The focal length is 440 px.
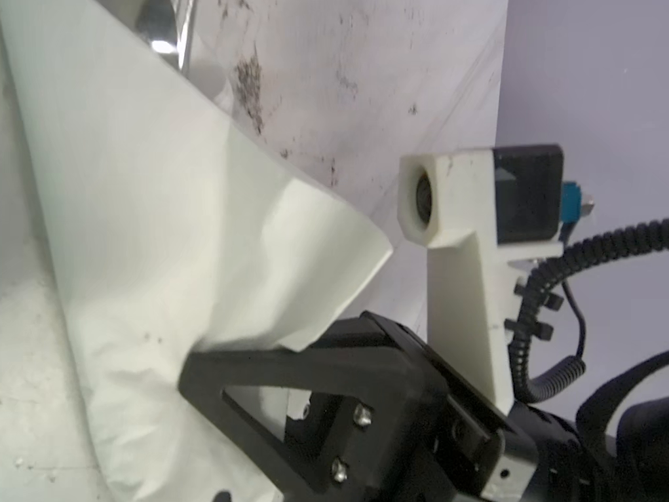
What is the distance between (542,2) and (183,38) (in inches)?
17.47

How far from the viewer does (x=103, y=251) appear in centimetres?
12.3

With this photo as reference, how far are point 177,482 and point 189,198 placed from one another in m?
0.096

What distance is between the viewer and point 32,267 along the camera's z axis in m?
0.114

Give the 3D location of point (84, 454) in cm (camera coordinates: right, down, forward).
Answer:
(-8.4, 6.4, 13.5)

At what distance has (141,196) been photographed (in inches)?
4.99

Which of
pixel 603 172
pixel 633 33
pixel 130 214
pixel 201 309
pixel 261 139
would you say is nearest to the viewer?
pixel 130 214

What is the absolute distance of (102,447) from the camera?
13.3 cm

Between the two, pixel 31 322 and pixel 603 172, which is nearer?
pixel 31 322

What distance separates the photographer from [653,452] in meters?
0.166

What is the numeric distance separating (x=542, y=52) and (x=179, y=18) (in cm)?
44.5

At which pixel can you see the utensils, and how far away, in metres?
(152, 9), 0.135 metres

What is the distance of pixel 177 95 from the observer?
0.414ft

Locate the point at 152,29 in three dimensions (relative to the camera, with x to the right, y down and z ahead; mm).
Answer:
(-59, -66, 136)

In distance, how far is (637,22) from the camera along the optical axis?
17.79 inches

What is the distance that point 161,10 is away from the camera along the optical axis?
5.44 inches

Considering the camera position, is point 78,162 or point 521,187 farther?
point 521,187

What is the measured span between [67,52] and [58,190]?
0.112ft
